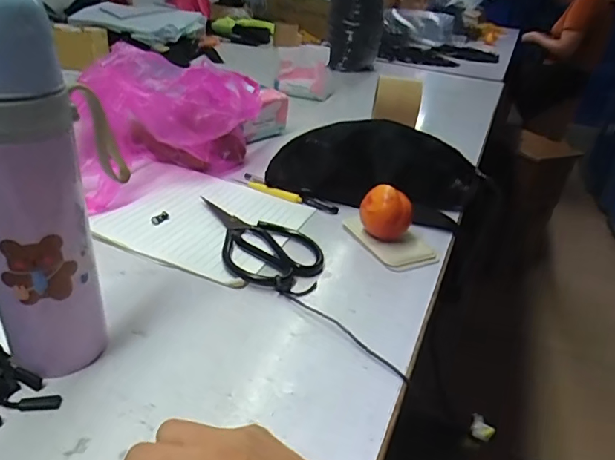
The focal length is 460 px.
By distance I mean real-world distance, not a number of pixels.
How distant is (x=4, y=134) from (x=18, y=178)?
34 millimetres

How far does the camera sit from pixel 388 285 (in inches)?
18.08

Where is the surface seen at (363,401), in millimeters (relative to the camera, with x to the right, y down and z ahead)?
(41, 124, 332)

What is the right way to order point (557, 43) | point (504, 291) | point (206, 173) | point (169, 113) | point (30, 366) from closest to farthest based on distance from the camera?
point (30, 366) → point (169, 113) → point (206, 173) → point (504, 291) → point (557, 43)

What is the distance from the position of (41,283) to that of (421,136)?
1.534 feet

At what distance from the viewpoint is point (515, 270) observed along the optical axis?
196.8cm

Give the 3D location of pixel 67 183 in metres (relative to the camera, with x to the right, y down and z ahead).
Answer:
(-0.146, -0.028, 0.278)

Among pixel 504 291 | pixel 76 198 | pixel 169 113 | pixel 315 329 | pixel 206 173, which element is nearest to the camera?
pixel 76 198

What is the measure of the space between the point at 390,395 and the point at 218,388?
125 mm

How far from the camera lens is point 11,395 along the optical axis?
306 mm

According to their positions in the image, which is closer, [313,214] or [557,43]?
[313,214]

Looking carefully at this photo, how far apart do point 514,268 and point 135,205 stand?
1799 mm

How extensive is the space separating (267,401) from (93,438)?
0.112 meters

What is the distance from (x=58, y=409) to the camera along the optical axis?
0.303 meters

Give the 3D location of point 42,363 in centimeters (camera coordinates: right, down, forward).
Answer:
(-18.4, 9.2, 31.8)

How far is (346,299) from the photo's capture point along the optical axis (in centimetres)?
43.1

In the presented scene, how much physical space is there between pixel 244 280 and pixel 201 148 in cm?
22.8

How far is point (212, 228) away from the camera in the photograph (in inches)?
19.85

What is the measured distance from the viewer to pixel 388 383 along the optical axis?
0.348 meters

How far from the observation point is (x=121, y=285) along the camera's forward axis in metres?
0.414

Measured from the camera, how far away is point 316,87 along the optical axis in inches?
39.96

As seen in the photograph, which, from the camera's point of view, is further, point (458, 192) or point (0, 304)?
point (458, 192)

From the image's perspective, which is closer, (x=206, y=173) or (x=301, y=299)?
(x=301, y=299)
